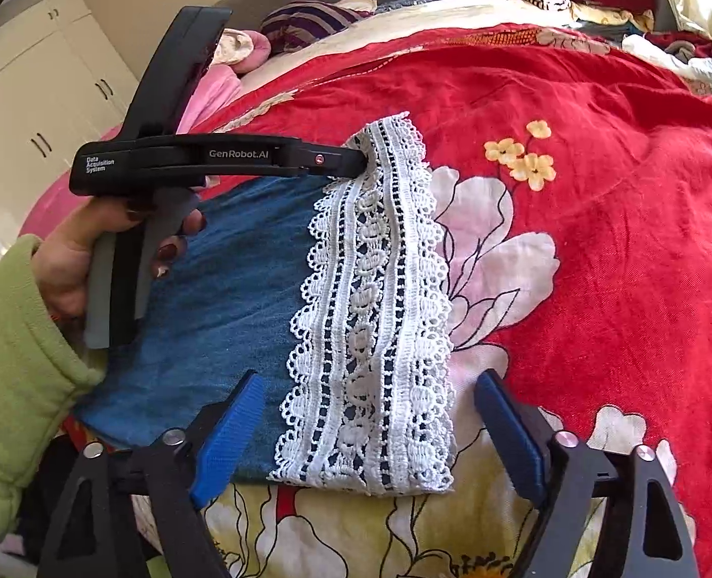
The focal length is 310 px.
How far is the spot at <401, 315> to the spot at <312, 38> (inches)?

59.8

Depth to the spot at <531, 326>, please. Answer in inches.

4.1

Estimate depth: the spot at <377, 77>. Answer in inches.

12.9

